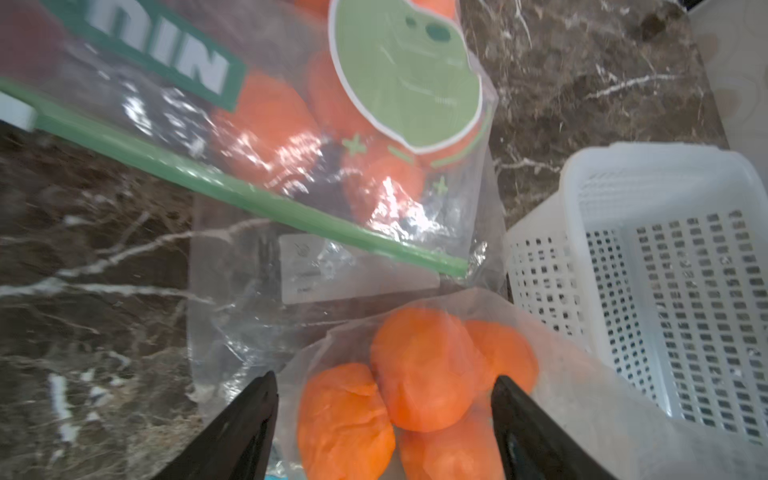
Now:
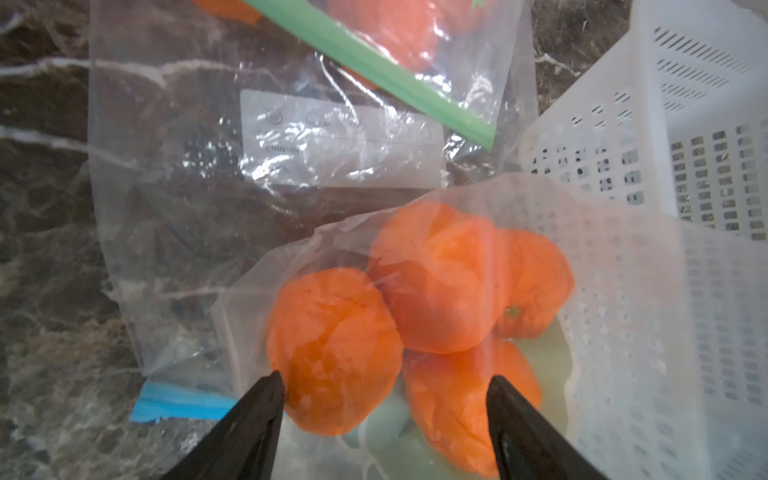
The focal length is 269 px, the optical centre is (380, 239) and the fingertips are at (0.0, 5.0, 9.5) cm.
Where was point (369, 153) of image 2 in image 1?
[375, 270]
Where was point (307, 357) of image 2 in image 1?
[323, 441]
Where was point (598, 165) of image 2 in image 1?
[557, 281]
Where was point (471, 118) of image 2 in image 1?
[446, 258]
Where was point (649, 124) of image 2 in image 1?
[579, 265]
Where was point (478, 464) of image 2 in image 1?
out of view
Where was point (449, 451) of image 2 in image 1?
out of view
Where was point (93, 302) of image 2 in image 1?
[180, 402]
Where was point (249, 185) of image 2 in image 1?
[286, 304]
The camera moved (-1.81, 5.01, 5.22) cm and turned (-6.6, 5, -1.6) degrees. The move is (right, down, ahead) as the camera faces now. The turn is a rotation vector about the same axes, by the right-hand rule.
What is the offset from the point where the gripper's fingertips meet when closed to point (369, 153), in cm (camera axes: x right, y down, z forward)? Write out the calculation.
In image 1: (375, 270)
Lens distortion: small, but non-square pixels can throw off triangulation
Estimated depth ≈ 18.1 cm
Right of the camera ≈ -0.8 cm
Down from the camera ≈ -5.4 cm
Offset = (right, down, depth) - fingertips = (-0.8, -5.4, 18.1) - (0.0, 5.0, 9.5) = (-0.8, -10.4, 8.6) cm
Is that point where the fingertips would close? no
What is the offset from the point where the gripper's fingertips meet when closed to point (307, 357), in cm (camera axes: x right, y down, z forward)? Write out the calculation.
In image 1: (323, 441)
Lens distortion: small, but non-square pixels can throw off triangulation
Estimated depth ≈ 10.0 cm
Right of the camera ≈ -2.7 cm
Down from the camera ≈ 4.1 cm
Offset = (right, down, depth) - fingertips = (-2.7, 4.1, 10.0) - (0.0, 5.0, 9.5) = (-2.7, -0.9, 0.5) cm
Is that point where the fingertips would close? maybe
